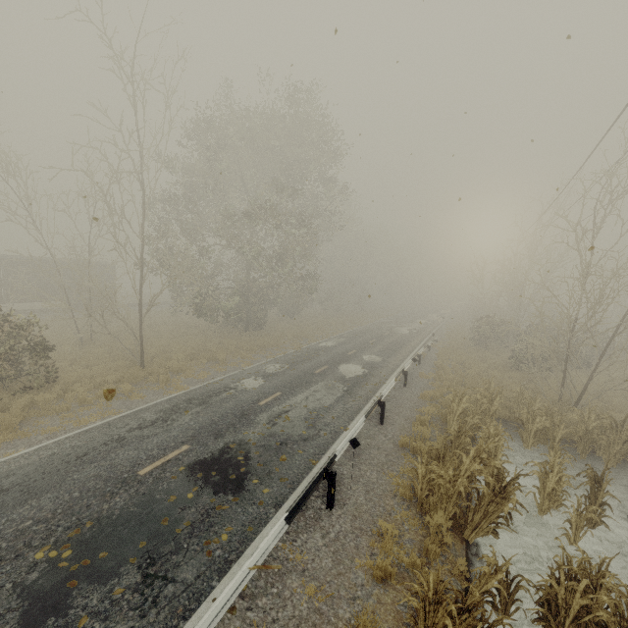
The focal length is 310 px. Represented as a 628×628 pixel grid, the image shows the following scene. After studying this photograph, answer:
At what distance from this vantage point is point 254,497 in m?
7.38

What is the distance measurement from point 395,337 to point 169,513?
2520 centimetres

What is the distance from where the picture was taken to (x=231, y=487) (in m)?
7.62

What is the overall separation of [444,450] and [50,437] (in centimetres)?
1159

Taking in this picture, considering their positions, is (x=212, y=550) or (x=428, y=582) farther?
(x=212, y=550)

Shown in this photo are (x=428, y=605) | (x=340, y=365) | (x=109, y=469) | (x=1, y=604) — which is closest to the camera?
(x=428, y=605)

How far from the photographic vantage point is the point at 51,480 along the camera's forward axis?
292 inches

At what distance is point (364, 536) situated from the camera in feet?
22.0

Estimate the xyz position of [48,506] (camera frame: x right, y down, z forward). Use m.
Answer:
(-5.57, 4.05, 6.59)

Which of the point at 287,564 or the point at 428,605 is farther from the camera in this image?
the point at 287,564

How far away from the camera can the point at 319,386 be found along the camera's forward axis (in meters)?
14.9

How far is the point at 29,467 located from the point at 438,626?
9.53m

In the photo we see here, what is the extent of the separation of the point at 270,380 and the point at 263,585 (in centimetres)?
999

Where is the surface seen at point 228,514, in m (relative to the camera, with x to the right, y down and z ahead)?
(-1.85, 4.33, 6.78)

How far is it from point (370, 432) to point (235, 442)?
187 inches

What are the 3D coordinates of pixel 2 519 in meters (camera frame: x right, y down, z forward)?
(-6.15, 4.06, 6.20)

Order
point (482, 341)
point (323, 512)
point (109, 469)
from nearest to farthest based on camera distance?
point (323, 512)
point (109, 469)
point (482, 341)

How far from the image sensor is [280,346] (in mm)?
23078

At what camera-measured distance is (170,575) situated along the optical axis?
5367mm

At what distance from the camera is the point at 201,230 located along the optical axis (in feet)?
73.5

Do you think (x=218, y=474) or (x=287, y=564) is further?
(x=218, y=474)

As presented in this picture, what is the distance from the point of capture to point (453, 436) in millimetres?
9172
